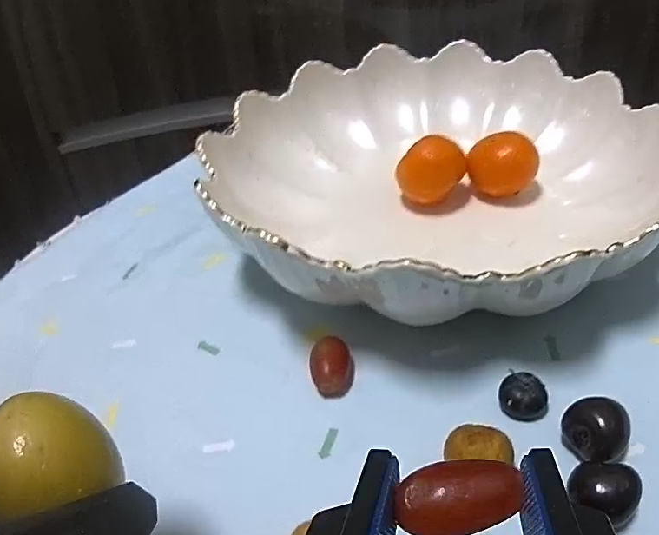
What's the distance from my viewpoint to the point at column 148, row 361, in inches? 10.8
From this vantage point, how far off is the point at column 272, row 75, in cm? 67.2
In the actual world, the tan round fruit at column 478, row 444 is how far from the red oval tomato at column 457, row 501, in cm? 8.5
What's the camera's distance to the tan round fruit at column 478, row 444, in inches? 7.1
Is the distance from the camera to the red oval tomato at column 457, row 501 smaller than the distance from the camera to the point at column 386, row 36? yep
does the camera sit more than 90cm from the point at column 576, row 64 nope
